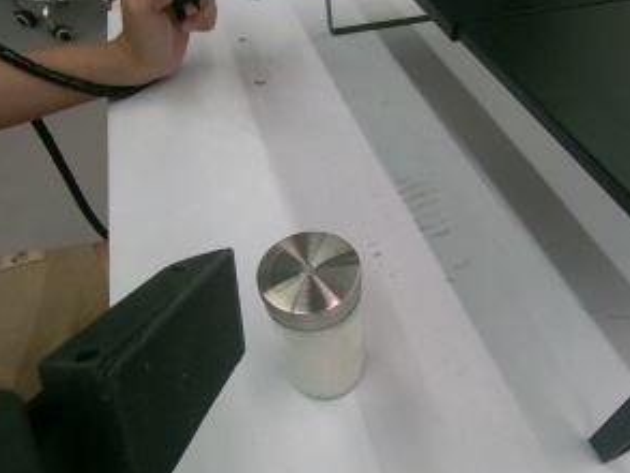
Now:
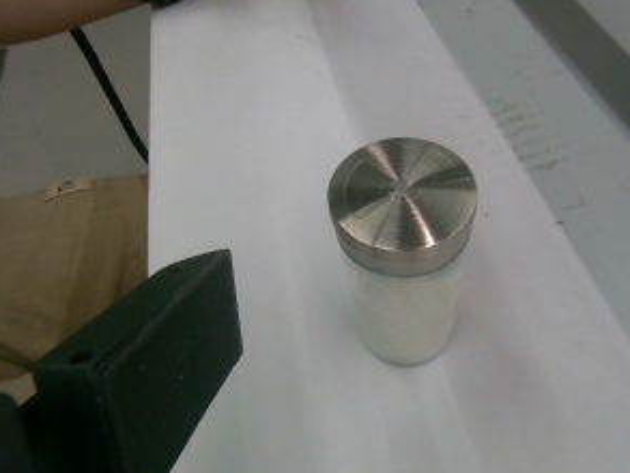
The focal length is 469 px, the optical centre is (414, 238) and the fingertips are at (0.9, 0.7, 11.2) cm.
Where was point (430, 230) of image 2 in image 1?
[331, 297]
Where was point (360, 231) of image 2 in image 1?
[280, 300]
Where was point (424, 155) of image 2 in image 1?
[323, 245]
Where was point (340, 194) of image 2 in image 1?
[265, 275]
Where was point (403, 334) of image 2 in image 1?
[320, 374]
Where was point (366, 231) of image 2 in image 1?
[284, 300]
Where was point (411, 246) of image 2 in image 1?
[318, 309]
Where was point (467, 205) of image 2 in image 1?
[354, 276]
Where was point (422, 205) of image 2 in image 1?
[324, 279]
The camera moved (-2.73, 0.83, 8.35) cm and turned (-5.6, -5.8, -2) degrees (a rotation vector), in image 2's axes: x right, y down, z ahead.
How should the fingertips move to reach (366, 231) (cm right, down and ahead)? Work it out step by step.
In image 1: (284, 300)
Lens distortion: small
Corrected for the turn = (284, 300) rotated by (5.6, 5.8, 2) degrees = (333, 249)
Shift in x = 333 - 366 = -33 px
Pixels from centre = 333 - 414 = -81 px
Depth = (focal length * move right - pixels from centre * move ahead) / shift = (469 * (-2.73) - (-81) * 8.35) / (-33) = (-1280.37 - (-676.35)) / (-33) = -604.02 / (-33) = 18.3 cm
Right of the camera = (x - centre x) * depth / focal length = (366 - 414) * 18.3 / 469 = -1.9 cm
Down from the camera = (y - centre y) * depth / focal length = (231 - 238) * 18.3 / 469 = -0.3 cm
Offset = (right, down, depth) - fingertips = (-1.9, -0.3, 18.3) - (0.9, 0.7, 11.2) = (-2.8, -1.0, 7.1) cm
Between the fingers? no
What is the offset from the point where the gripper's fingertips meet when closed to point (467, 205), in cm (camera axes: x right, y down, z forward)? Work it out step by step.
In image 1: (354, 276)
Lens distortion: small
Corrected for the turn = (354, 276) rotated by (5.6, 5.8, 2) degrees = (401, 229)
Shift in x = 401 - 467 = -66 px
Pixels from centre = 401 - 414 = -13 px
Depth = (focal length * move right - pixels from centre * move ahead) / shift = (469 * (-2.73) - (-13) * 8.35) / (-66) = (-1280.37 - (-108.55)) / (-66) = -1171.82 / (-66) = 17.8 cm
Right of the camera = (x - centre x) * depth / focal length = (467 - 414) * 17.8 / 469 = 2.0 cm
Down from the camera = (y - centre y) * depth / focal length = (205 - 238) * 17.8 / 469 = -1.3 cm
Offset = (right, down, depth) - fingertips = (2.0, -1.3, 17.8) - (0.9, 0.7, 11.2) = (1.1, -2.0, 6.6) cm
Between the fingers? no
